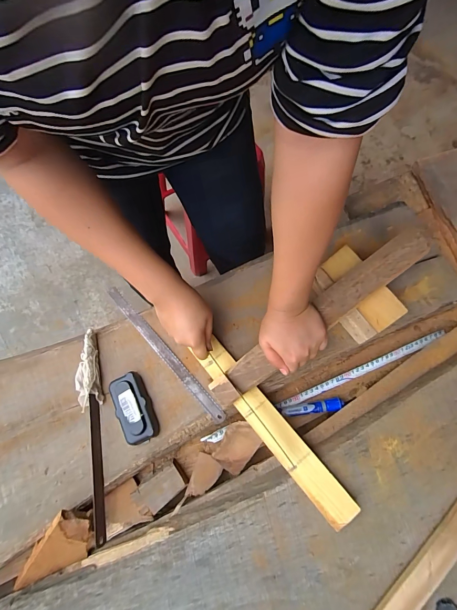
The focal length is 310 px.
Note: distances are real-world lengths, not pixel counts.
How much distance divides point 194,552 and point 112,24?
56.9 cm

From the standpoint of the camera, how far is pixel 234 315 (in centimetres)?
54.7

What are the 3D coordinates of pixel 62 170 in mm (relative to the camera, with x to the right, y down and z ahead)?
(-186, -151, 346)

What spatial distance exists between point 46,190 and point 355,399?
0.538 metres

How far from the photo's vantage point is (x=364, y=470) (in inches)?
18.26

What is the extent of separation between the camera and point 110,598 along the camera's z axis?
42.2 centimetres

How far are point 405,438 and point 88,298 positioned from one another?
116.3 centimetres

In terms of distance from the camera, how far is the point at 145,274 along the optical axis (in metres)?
0.412

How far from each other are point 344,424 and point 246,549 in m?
0.231

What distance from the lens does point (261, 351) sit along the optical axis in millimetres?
473

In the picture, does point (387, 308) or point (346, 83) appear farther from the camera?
point (387, 308)

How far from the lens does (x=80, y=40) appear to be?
174 millimetres

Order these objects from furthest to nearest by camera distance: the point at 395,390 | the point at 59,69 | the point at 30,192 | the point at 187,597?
the point at 395,390
the point at 187,597
the point at 30,192
the point at 59,69

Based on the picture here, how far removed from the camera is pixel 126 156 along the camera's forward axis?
1.444 ft

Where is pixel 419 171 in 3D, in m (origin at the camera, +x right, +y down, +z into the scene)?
(0.389, -0.272, 0.629)

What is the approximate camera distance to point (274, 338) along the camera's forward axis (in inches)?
17.55

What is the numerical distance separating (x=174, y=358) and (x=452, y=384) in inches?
17.67

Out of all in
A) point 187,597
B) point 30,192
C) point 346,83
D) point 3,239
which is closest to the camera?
point 346,83

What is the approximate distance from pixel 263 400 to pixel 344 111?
391mm

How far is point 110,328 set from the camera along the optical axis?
542 mm

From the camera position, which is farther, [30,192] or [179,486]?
[179,486]

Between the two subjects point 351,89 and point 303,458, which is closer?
point 351,89

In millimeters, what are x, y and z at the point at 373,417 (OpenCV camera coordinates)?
(228, 177, 486)
